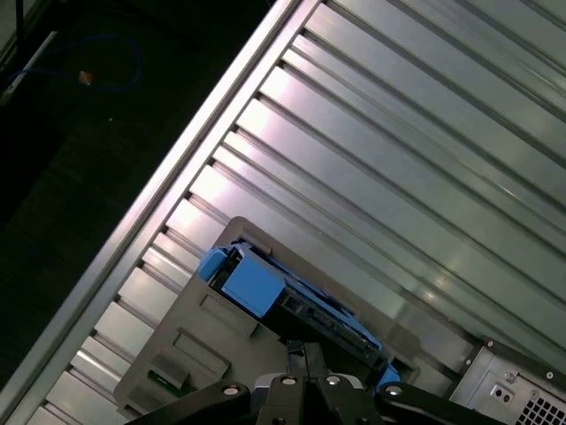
Can you tell how far the spot located at (195, 340) is from the camera? Answer in mm. No need to be exact. Just the number.

321

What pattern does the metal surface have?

Parallel straight grooves

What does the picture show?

A black gripper reaches over a grey tray holding a blue and black device, on a ridged metal surface with part of a metal box at the lower right.

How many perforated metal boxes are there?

One

depth check: the worktop located at (398, 159) beyond the spot located at (257, 283)? Reply YES or NO.

YES.

